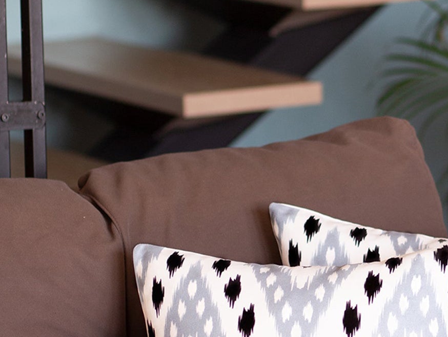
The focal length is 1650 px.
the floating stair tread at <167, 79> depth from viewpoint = 3.34 m.
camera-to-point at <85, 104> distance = 3.66 m.
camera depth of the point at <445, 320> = 2.04 m.
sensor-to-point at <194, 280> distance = 2.07 m.
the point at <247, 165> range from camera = 2.33 m.
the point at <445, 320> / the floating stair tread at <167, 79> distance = 1.50 m.
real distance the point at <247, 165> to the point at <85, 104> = 1.45 m.
